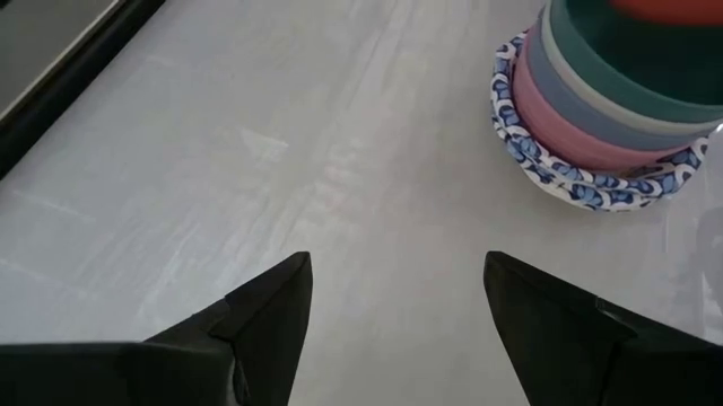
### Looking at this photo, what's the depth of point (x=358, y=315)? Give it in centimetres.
25.2 cm.

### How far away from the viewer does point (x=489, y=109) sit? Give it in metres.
0.330 m.

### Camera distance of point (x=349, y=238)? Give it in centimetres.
27.4 cm.

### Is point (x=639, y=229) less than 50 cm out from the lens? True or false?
True.

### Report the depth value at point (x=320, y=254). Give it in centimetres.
26.8 cm.

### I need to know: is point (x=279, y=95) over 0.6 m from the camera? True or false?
False.

